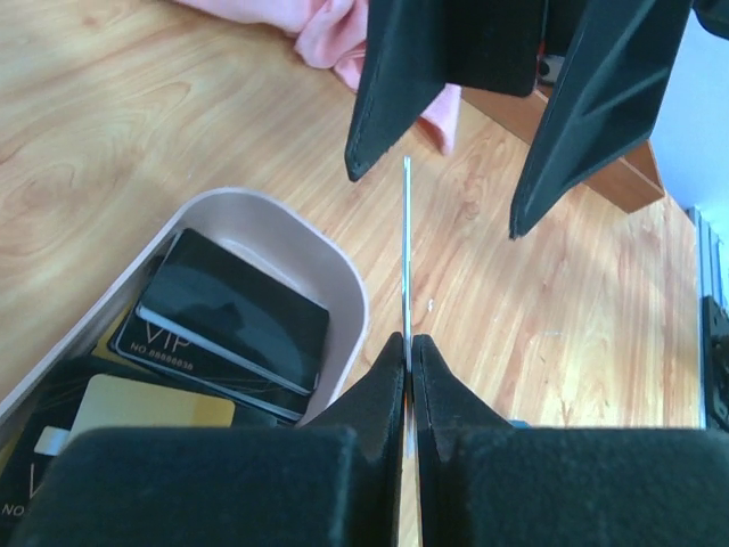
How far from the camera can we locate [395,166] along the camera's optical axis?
374 millimetres

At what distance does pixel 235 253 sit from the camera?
0.260m

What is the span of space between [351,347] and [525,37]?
15.5 cm

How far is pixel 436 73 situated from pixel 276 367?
148 mm

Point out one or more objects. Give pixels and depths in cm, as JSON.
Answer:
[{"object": "gold-tan card", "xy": [152, 405], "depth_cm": 19.7}]

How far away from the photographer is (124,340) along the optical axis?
0.657 feet

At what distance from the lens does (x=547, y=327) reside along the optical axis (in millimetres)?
406

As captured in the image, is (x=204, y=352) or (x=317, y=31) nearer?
(x=204, y=352)

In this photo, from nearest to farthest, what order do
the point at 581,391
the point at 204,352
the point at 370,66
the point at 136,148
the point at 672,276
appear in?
the point at 370,66, the point at 204,352, the point at 136,148, the point at 581,391, the point at 672,276

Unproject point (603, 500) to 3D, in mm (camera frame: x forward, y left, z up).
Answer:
(29, -15, -14)

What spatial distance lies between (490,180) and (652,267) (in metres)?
0.287

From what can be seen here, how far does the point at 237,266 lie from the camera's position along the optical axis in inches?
9.90

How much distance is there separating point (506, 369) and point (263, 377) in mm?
200

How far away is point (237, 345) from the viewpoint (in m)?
0.227

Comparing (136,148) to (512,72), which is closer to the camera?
(512,72)

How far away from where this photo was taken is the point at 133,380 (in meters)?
0.197

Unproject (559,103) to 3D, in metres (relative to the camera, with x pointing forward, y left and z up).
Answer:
(0.136, -0.056, 0.049)

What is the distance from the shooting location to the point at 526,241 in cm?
43.9
